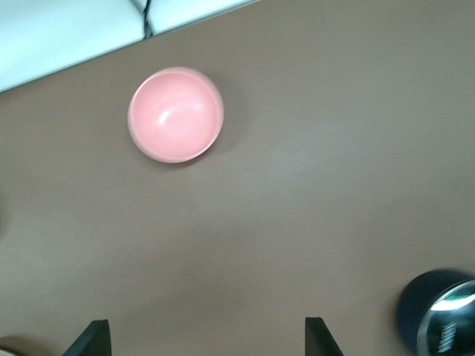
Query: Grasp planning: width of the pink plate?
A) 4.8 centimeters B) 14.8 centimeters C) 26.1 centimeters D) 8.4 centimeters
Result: B
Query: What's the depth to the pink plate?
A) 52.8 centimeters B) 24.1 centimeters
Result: A
